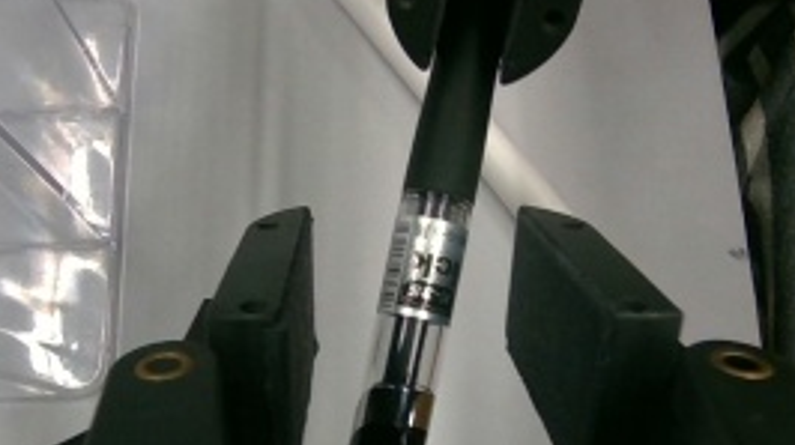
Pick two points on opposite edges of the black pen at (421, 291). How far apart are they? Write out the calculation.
Real span ≈ 1.1 cm
Opposite edges: (383, 284), (453, 298)
Span in pixels = √((453 - 383)² + (298 - 284)²) = 71 px
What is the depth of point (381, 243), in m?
0.189
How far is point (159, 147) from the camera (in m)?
0.194
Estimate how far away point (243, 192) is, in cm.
19.1
